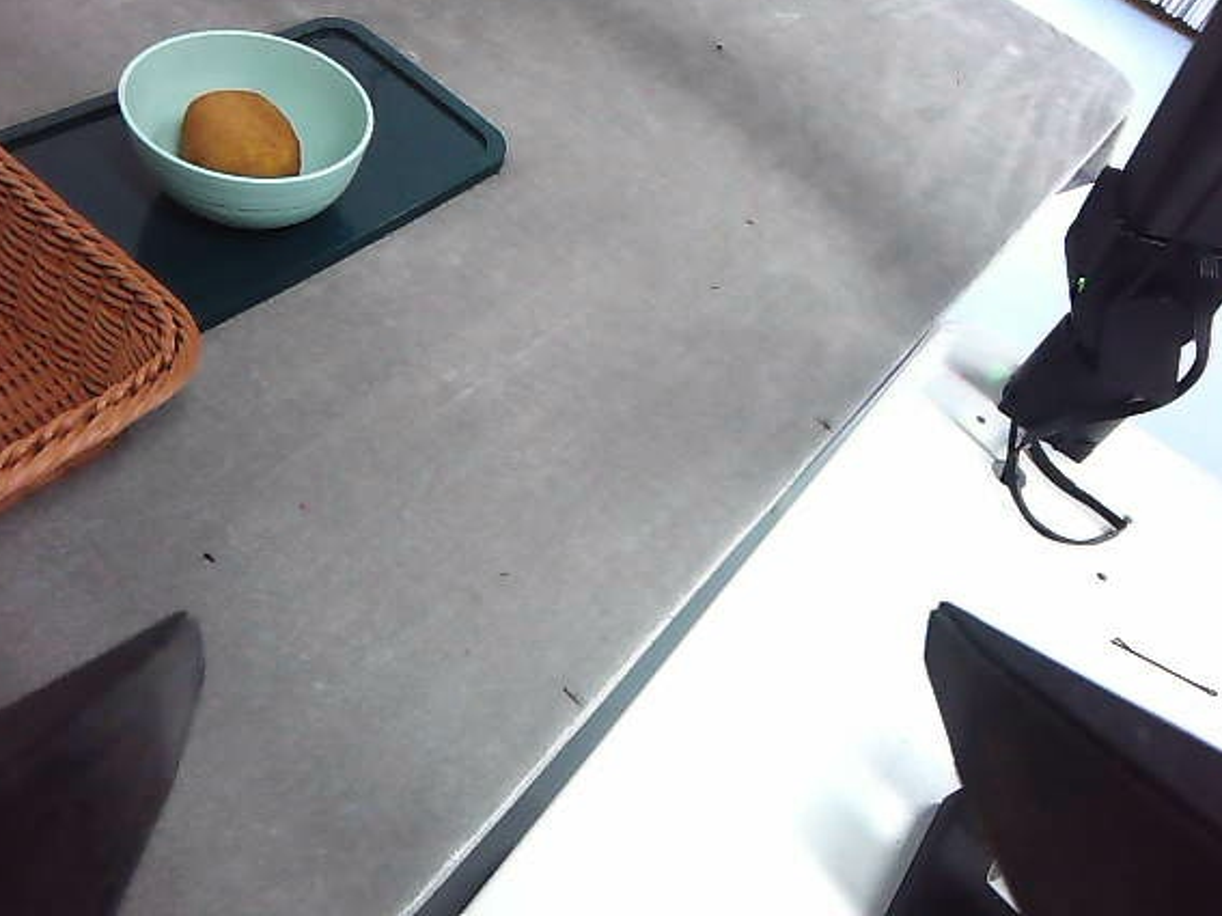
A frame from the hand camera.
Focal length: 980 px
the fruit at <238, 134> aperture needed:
2 in.
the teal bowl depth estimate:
21 in.
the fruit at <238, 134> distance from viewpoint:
19 in.
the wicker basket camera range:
17 in.
